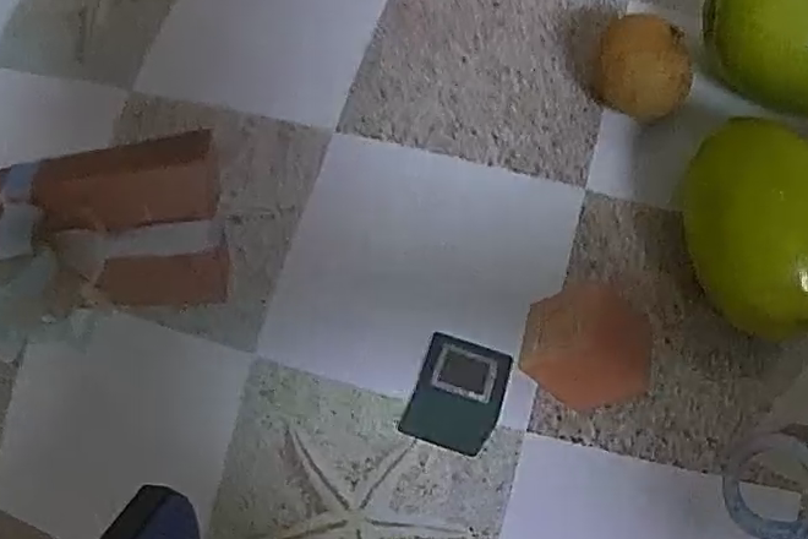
[request] If the green mango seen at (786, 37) were nudged away from the picture's centre line, which way would it travel, left or right?
A) left
B) right
[reply] B)
[request] In this photo, which edge of the tan round fruit seen at (644, 75) faces toward the green mango: right or left?
A) left
B) right
[reply] B)
[request] Sharing only one half of the picture, right or left, which half would mostly show the tan round fruit seen at (644, 75)?
A) left
B) right
[reply] B)
